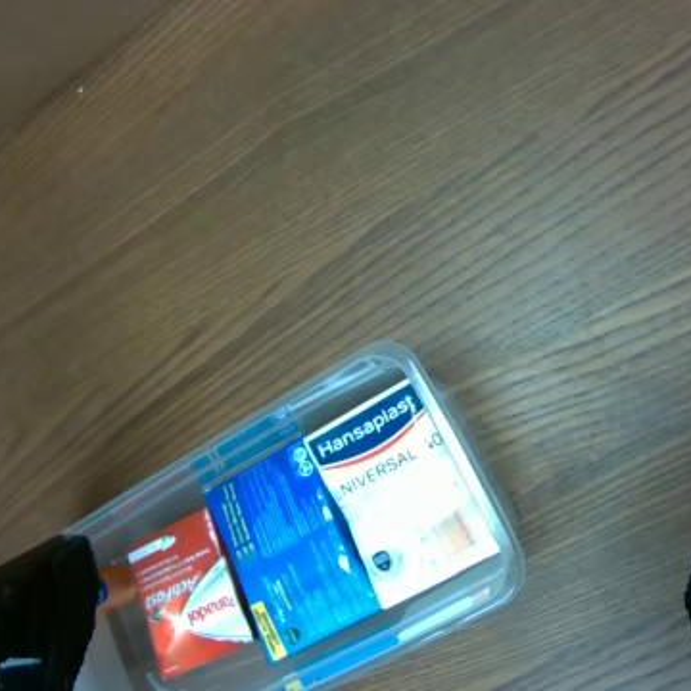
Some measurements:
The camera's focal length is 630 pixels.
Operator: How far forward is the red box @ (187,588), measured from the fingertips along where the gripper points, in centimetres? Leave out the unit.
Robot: 22.1
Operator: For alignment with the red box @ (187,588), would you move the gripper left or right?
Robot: left
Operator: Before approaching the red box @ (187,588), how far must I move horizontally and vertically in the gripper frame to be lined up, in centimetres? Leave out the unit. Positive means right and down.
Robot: (-12.7, 23.4)
